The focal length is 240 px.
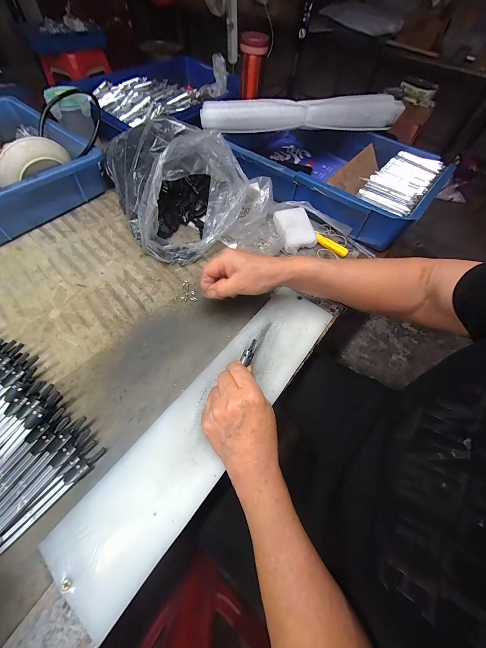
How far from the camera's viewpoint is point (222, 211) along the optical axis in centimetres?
43.3

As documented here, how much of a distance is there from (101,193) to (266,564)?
0.631m

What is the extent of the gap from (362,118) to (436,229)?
1498mm

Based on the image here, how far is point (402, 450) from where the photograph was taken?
0.226 metres

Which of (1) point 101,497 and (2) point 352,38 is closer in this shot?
(1) point 101,497

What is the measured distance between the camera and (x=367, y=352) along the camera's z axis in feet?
3.419

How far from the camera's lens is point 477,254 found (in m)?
1.508

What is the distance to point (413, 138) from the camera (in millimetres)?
1225

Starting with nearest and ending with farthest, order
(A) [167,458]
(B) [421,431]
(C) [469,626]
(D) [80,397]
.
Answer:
(C) [469,626]
(B) [421,431]
(A) [167,458]
(D) [80,397]

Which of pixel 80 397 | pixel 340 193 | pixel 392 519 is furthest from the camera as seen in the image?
pixel 340 193

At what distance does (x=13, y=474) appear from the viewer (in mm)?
236

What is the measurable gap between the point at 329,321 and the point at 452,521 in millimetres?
239

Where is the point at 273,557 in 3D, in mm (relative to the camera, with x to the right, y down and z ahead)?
(25, 196, 201)

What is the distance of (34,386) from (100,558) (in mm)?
181

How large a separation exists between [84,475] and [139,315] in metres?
0.201

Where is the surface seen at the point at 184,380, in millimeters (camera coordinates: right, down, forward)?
(-75, 73, 308)

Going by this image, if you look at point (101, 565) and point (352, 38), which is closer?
point (101, 565)

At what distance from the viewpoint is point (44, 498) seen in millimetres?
234

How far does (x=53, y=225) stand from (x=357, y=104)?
642 mm

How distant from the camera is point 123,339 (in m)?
0.336

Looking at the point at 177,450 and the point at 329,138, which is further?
the point at 329,138

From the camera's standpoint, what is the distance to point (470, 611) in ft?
0.427

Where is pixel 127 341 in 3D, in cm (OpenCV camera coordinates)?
(-16.1, 2.4, 33.5)
